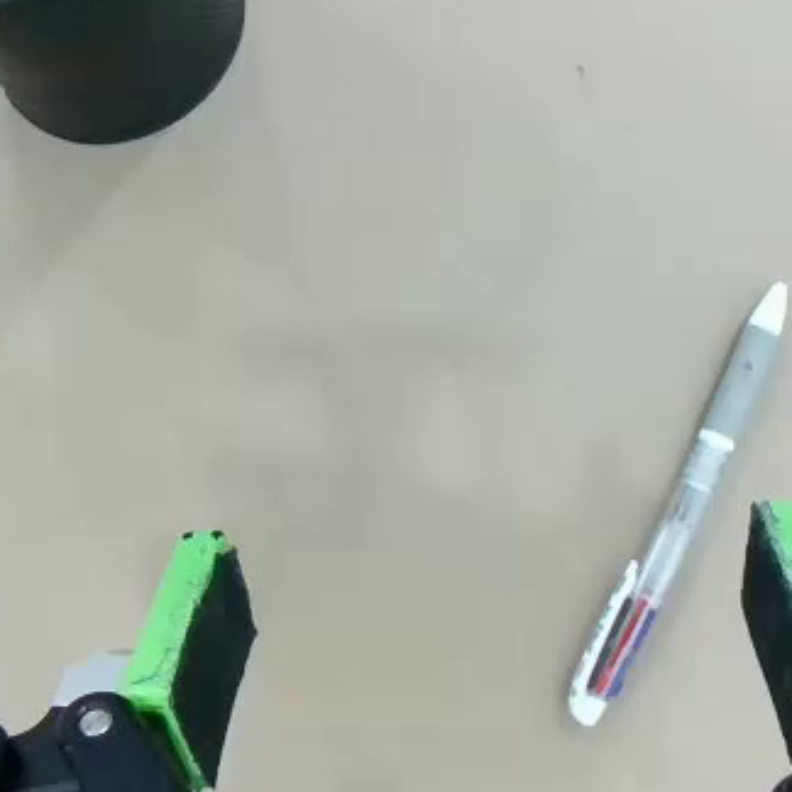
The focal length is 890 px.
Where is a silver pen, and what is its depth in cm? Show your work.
Pixel: (639, 595)
Endpoints: (578, 720), (786, 285)
Span in pixels = sqrt((786 - 578)**2 + (720 - 285)**2) = 482 px
Physical span ~ 14.4 cm
Distance from the camera = focal length * physical span / span in pixels = 890 * 14.4 / 482 = 26.6 cm
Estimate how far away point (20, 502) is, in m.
0.228
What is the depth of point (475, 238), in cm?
25.4
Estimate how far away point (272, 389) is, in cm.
24.2
